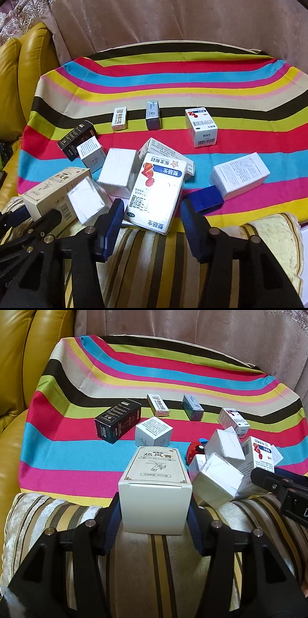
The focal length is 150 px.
camera to the red toy at <195, 451> distance pls
Approximately 204 mm

is the black box at <118, 420> closer than 93 mm to the camera
Answer yes or no.
No

Which one is more in the foreground, the striped cloth at <128, 374> or the striped cushion at <143, 571>?
The striped cushion

Estimate the distance from the camera to the surface at <206, 466>.
Approximately 132 mm

Find the depth of the surface at <206, 433>.
Approximately 282 mm

At what distance from the camera does the surface at <87, 508> appear?
Approximately 130 mm

distance from camera to the surface at <78, 514>?
Approximately 115 mm

Check which of the surface at <275, 506> and the surface at <161, 561> is farther from the camera.
The surface at <275, 506>

